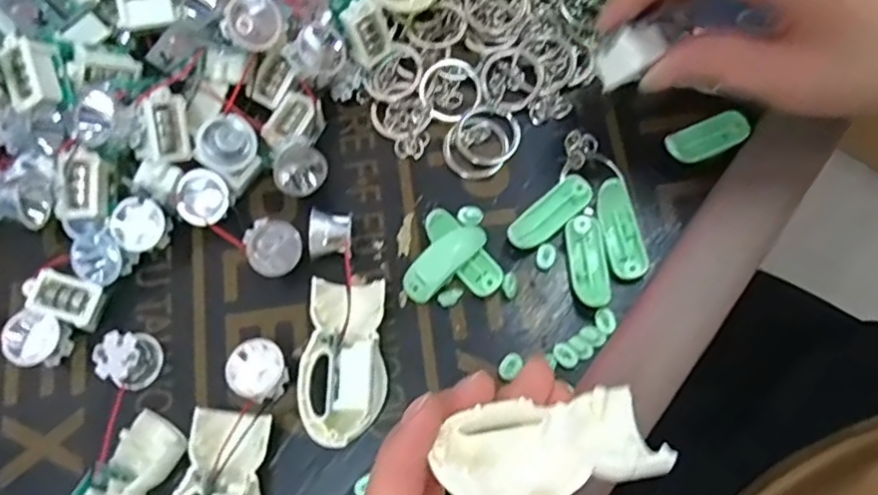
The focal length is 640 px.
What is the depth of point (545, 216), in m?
0.277
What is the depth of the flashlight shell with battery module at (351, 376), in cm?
26.3
